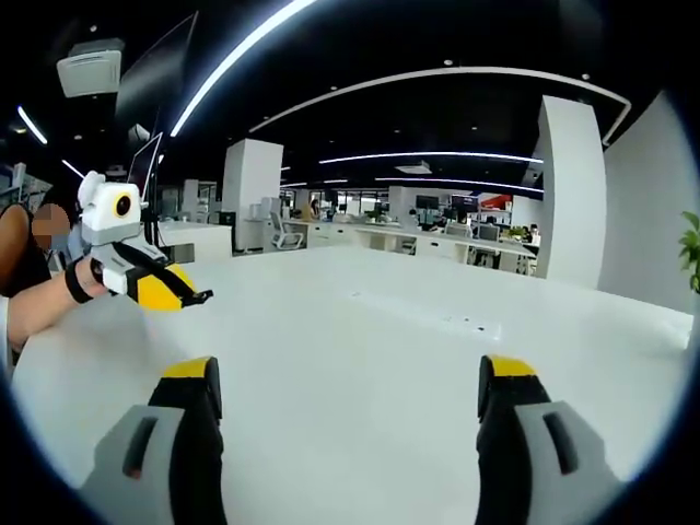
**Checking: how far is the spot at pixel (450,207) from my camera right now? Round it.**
395 centimetres.

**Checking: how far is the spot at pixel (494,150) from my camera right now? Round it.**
307 centimetres.

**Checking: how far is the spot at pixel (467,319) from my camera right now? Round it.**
31 centimetres.

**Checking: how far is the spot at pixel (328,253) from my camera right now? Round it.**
88 centimetres.

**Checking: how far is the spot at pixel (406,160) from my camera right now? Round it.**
392 centimetres.

